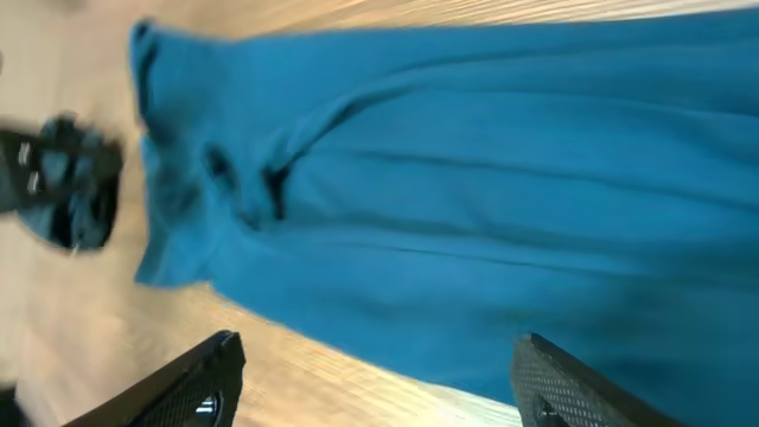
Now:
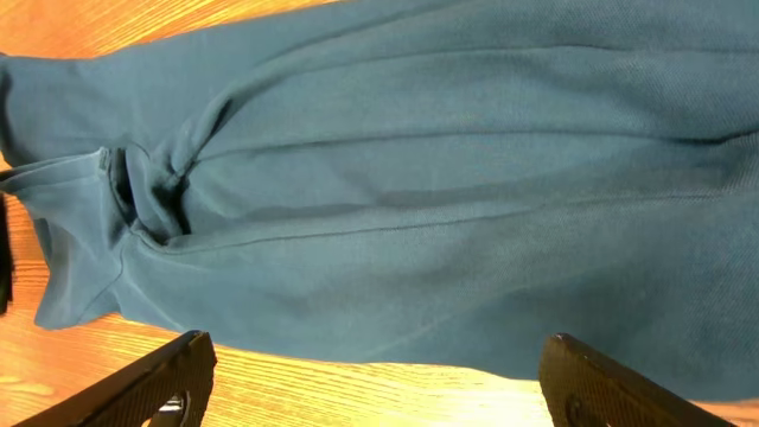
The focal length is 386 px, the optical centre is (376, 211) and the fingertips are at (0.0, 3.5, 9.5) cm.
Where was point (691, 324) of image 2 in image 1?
out of view
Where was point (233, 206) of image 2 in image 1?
[332, 201]
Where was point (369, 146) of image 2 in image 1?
[488, 173]
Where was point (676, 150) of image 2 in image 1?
out of view
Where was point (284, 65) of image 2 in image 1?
[414, 80]
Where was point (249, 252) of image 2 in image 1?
[339, 252]
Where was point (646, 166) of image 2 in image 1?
out of view
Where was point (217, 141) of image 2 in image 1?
[331, 138]
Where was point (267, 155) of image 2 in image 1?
[379, 160]
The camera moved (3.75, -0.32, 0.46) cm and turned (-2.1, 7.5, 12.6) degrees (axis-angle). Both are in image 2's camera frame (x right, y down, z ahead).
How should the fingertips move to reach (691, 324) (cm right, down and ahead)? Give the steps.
Match in image 1: out of view, so can't triangulate
Depth: about 18.2 cm
Right of the camera: about 15.1 cm
Down from the camera: about 5.4 cm
From the fingertips = (right, down, depth) - fingertips = (15.1, 5.4, 18.2) - (0.0, 3.5, 9.5) = (15.1, 1.9, 8.7) cm
Between the fingers? no
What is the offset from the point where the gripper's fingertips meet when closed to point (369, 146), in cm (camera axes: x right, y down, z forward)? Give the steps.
Match in image 1: (488, 173)
Lens distortion: small
Corrected for the turn = (488, 173) rotated by (2.1, -7.5, -12.6) degrees = (424, 142)
Parallax in x = 424 - 369 = 55 px
Pixels from centre = 424 - 376 = 48 px
Depth = (focal length * move right - pixels from centre * move ahead) / parallax = (386 * 3.75 - 48 * 0.46) / 55 = (1447.5 - 22.08) / 55 = 1425.42 / 55 = 25.9 cm
Right of the camera = (x - centre x) * depth / focal length = (369 - 376) * 25.9 / 386 = -0.5 cm
Down from the camera = (y - centre y) * depth / focal length = (146 - 211) * 25.9 / 386 = -4.4 cm
From the fingertips = (right, down, depth) - fingertips = (-0.5, -4.4, 25.9) - (0.0, 3.5, 9.5) = (-0.5, -7.9, 16.4) cm
Between the fingers? no
